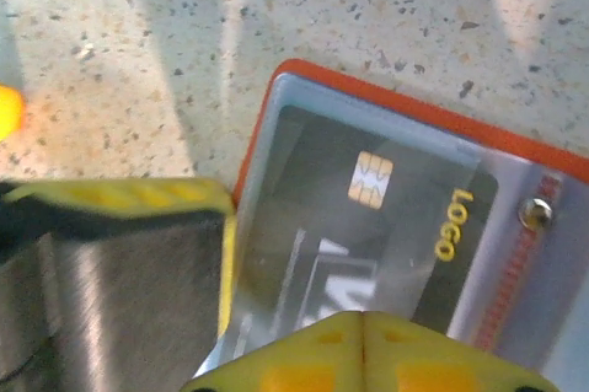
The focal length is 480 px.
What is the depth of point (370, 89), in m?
0.119
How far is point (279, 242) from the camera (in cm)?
12.9
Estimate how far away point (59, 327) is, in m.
0.077
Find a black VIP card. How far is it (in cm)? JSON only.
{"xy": [370, 221], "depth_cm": 11.8}
